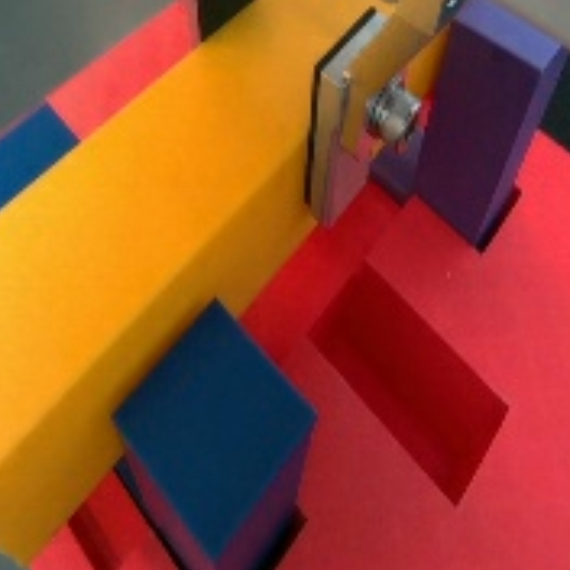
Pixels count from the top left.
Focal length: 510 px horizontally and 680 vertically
Question: Along the viewing direction, how far away is the spot at (x=331, y=393)?
A. 0.08 meters B. 0.17 meters
Answer: B. 0.17 meters

Question: distance camera the spot at (x=27, y=435)
A. 0.04 meters B. 0.17 meters C. 0.08 meters D. 0.02 meters
Answer: C. 0.08 meters

Question: Which object, the spot at (x=34, y=299) or the spot at (x=539, y=56), has more distance to the camera?
A. the spot at (x=34, y=299) B. the spot at (x=539, y=56)
Answer: B. the spot at (x=539, y=56)

Question: Find the distance between the spot at (x=487, y=186) and the camera.
A. 0.18 meters B. 0.11 meters
Answer: A. 0.18 meters

Question: Is the spot at (x=205, y=102) in front of the spot at (x=490, y=361), as seen from the camera?
A. Yes B. No
Answer: A. Yes

